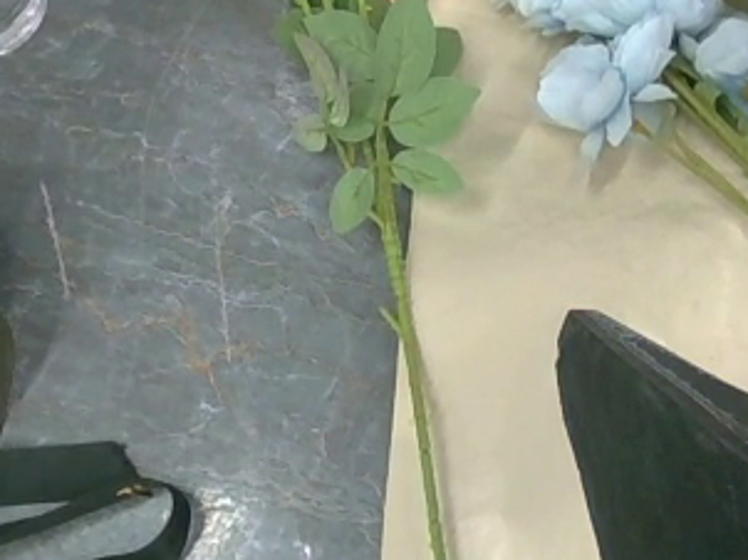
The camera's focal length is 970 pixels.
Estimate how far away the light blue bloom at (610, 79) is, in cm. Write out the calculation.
Actual span ≈ 6.1 cm
Edges: (559, 124), (670, 28)
Span in the image = √((670 − 559)² + (124 − 28)²) = 147 px
Distance from the camera = focal length × actual span / span in the image = 970 × 6.1 / 147 = 40.3 cm
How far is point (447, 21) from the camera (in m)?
0.498
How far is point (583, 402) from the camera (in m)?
0.137
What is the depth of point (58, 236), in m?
0.488
